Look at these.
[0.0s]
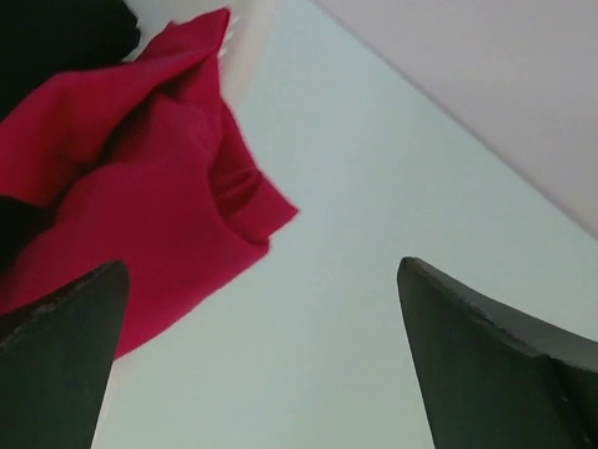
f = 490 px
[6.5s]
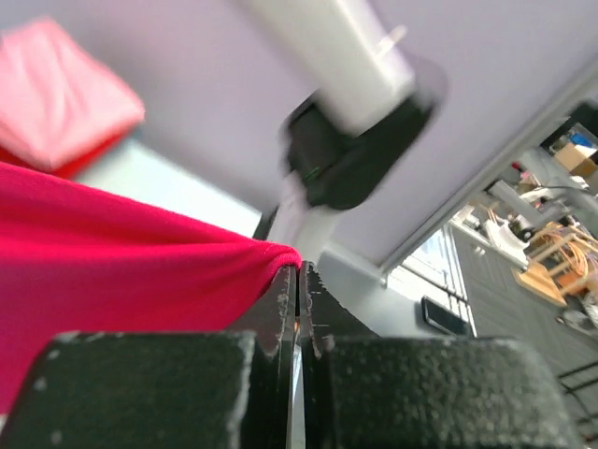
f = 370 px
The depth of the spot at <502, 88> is 597 mm.
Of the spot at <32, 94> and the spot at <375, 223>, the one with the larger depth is the spot at <375, 223>.
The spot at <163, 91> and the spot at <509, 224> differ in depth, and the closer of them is the spot at <163, 91>.
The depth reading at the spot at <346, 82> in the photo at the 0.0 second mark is 420 mm.
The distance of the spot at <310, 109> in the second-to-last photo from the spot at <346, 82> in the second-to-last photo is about 47 mm.
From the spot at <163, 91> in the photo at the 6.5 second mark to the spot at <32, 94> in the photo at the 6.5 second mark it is 249 mm.
